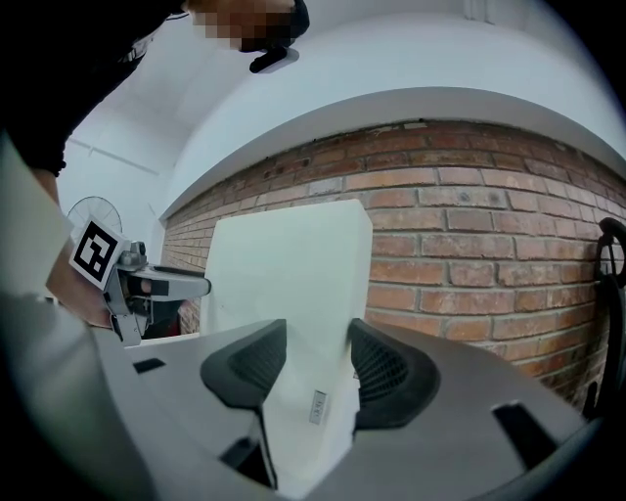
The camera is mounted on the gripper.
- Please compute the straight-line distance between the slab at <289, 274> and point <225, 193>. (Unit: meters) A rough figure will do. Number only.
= 0.85
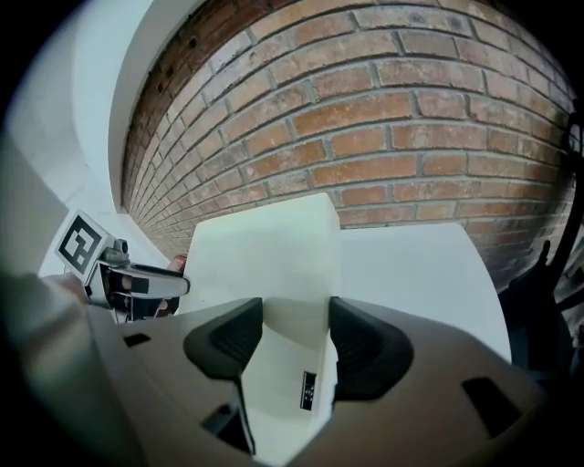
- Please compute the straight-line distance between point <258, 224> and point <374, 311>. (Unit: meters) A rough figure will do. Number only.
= 0.12
